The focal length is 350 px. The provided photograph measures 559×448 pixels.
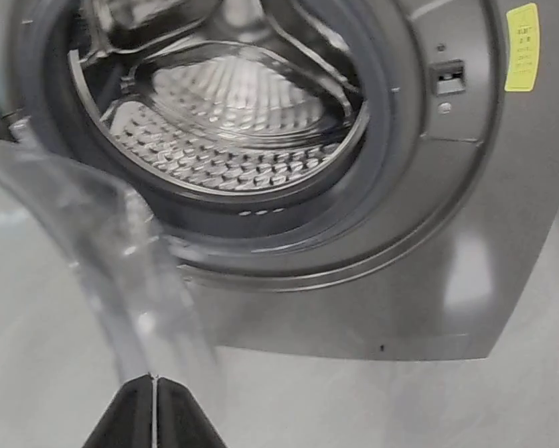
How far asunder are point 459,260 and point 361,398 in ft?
1.00

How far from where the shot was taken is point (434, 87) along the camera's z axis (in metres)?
0.23

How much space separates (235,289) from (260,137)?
0.23 m

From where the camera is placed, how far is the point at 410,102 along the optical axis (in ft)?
0.79

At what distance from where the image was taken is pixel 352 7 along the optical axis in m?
0.20

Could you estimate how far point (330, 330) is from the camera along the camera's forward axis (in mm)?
510

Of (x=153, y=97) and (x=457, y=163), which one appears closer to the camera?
(x=457, y=163)

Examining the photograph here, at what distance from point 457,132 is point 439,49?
63 mm

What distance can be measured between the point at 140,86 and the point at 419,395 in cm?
68.1

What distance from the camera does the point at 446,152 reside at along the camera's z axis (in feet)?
0.87

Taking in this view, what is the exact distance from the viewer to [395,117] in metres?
0.25

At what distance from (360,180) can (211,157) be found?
0.821 ft

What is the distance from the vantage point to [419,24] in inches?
7.82

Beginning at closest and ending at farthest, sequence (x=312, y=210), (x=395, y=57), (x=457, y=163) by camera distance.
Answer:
(x=395, y=57)
(x=457, y=163)
(x=312, y=210)

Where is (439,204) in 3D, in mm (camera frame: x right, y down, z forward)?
(137, -14, 303)

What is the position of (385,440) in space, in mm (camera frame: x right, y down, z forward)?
(175, 312, 493)

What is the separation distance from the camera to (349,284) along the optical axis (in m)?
0.41

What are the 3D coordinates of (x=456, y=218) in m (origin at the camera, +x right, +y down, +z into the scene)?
(0.154, -0.003, 0.308)

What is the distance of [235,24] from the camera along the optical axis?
1.541ft

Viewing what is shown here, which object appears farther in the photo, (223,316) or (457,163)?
(223,316)

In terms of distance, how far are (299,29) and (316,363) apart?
522 mm

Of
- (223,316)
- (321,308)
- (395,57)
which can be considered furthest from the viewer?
(223,316)

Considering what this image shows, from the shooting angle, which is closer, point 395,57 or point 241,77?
point 395,57
